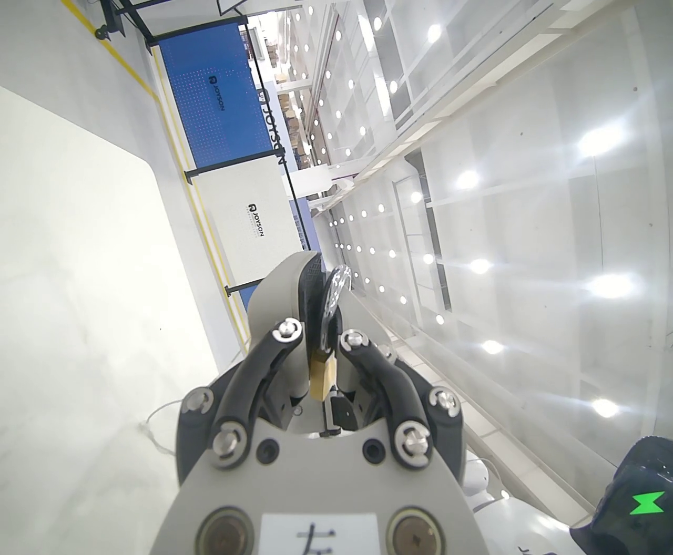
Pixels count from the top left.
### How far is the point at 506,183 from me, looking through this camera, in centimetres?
415.8 centimetres

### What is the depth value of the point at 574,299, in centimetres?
379.3 centimetres

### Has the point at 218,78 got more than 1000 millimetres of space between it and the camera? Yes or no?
yes

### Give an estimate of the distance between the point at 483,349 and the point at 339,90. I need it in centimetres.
786.5 centimetres

